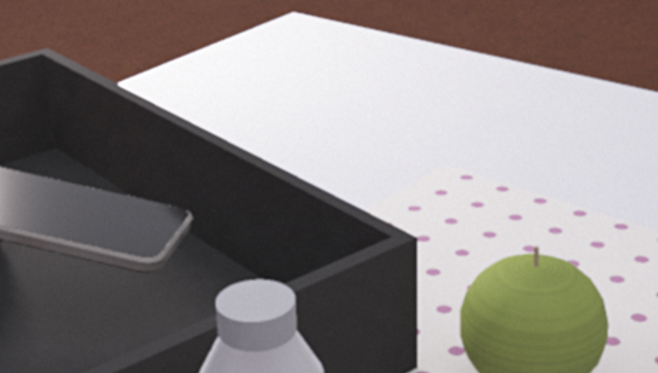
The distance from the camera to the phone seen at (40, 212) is 616 millimeters.
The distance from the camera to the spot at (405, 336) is 582 millimeters.
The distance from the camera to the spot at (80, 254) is 590 millimeters.
